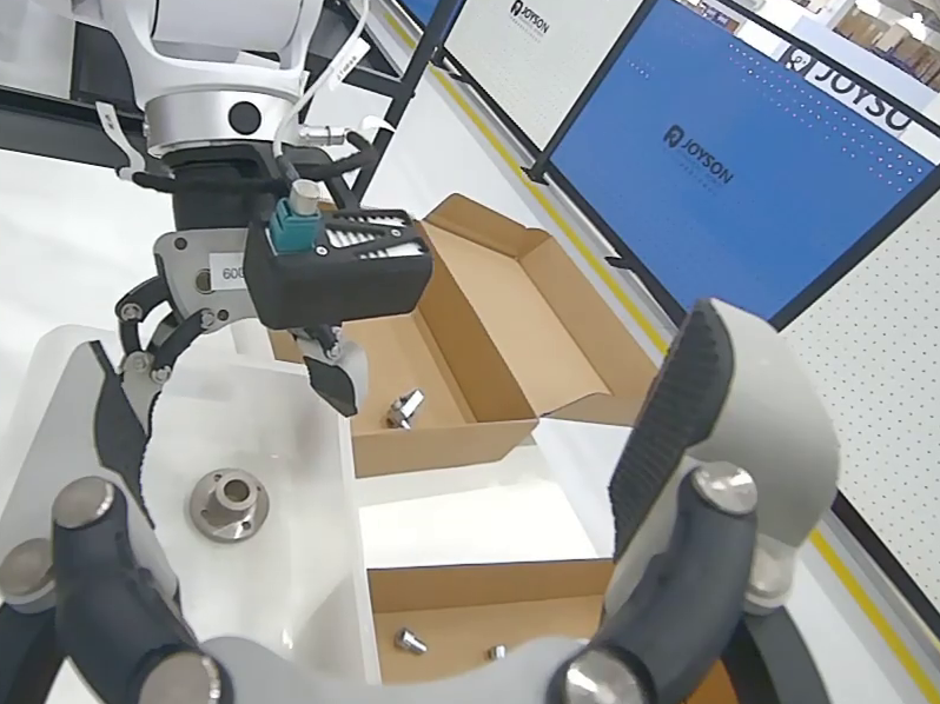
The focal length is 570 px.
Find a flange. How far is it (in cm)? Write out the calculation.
Position in the image: (227, 504)
Edge pixels: (196, 486), (261, 525)
Size in the image = √((261 − 196)² + (525 − 486)²) = 76 px
True size ≈ 5.3 cm
Distance from the camera = focal length × true size ÷ size in the image = 570 × 5.3 ÷ 76 = 39.8 cm
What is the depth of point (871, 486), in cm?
163.5
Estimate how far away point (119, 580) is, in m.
0.069
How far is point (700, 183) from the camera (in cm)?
200.5
